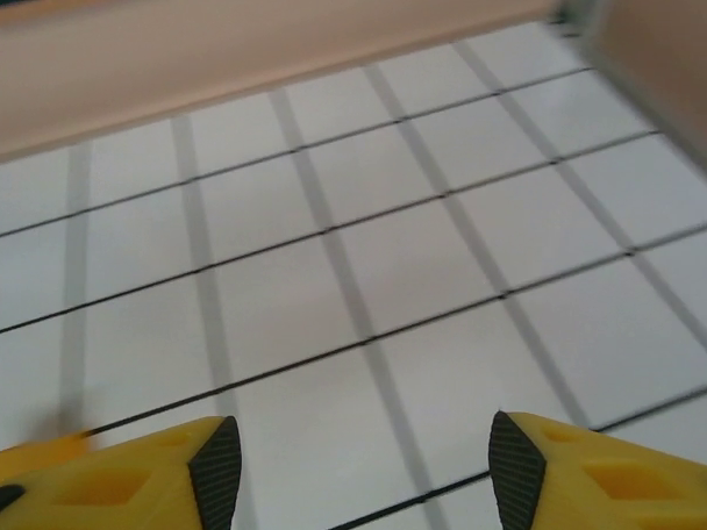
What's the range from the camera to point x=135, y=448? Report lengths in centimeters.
about 7.6 cm
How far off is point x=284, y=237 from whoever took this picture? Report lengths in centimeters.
about 36.4 cm
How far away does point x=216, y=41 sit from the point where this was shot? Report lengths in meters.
about 0.452 m
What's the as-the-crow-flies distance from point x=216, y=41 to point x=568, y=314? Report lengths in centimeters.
about 40.4 cm
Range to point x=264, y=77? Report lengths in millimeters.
about 484 mm
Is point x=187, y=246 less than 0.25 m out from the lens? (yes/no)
no
